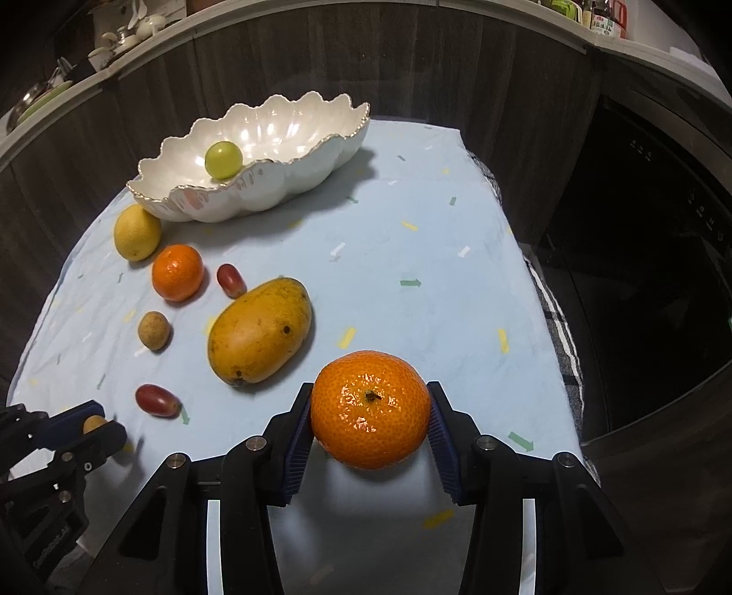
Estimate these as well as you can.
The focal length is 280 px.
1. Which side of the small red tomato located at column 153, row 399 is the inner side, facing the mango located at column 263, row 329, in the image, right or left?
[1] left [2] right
[2]
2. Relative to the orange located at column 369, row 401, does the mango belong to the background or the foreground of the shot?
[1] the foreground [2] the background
[2]
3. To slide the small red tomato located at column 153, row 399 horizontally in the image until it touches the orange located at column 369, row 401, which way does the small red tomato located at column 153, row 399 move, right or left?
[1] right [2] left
[1]
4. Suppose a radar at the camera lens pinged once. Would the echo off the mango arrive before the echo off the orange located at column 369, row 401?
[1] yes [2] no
[2]
